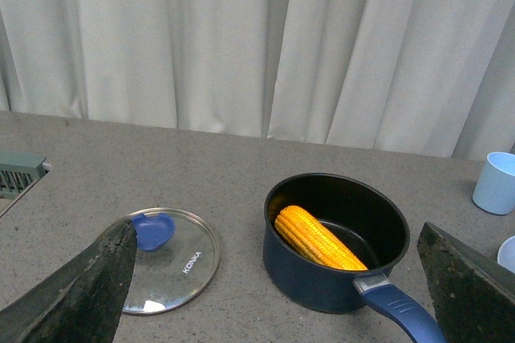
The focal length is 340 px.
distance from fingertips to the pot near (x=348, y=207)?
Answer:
0.405 metres.
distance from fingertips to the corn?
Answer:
0.326 metres.
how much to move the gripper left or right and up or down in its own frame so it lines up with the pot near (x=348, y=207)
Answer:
Right 0.140 metres / down 0.219 metres.
